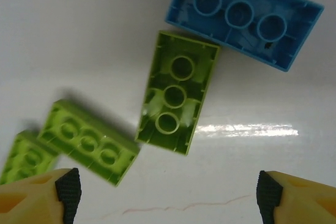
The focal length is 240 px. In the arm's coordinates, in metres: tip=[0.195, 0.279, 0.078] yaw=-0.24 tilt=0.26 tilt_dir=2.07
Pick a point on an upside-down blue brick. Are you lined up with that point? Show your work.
Upside-down blue brick: at (245, 13)
Where the gripper would land: (183, 133)
Error right in the picture: about 0.028 m
Error up in the picture: about 0.065 m
Picture right, in the arm's axes = (cos(yaw), sin(yaw)) = (cos(-0.24), sin(-0.24)) = (0.971, -0.238)
Picture up, in the arm's axes = (-sin(yaw), cos(yaw)) = (0.238, 0.971)
Move = error right * picture right + error up * picture up = 0.028 * (0.971, -0.238) + 0.065 * (0.238, 0.971) = (0.043, 0.056) m
New position = tip + move = (0.195, 0.279) + (0.043, 0.056) = (0.238, 0.335) m
Distance to move = sqrt(0.043^2 + 0.056^2) = 0.071 m
Lined up (within 0.02 m)? 0.071 >= 0.02, so no
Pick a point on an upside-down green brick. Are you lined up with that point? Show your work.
Upside-down green brick: at (178, 93)
Where the gripper would land: (183, 133)
Error right in the picture: about -0.003 m
Error up in the picture: about 0.024 m
Picture right, in the arm's axes = (cos(yaw), sin(yaw)) = (cos(-0.24), sin(-0.24)) = (0.971, -0.238)
Picture up, in the arm's axes = (-sin(yaw), cos(yaw)) = (0.238, 0.971)
Move = error right * picture right + error up * picture up = -0.003 * (0.971, -0.238) + 0.024 * (0.238, 0.971) = (0.003, 0.024) m
New position = tip + move = (0.195, 0.279) + (0.003, 0.024) = (0.198, 0.303) m
Distance to move = sqrt(0.003^2 + 0.024^2) = 0.024 m
Lined up (within 0.02 m)? 0.024 >= 0.02, so no
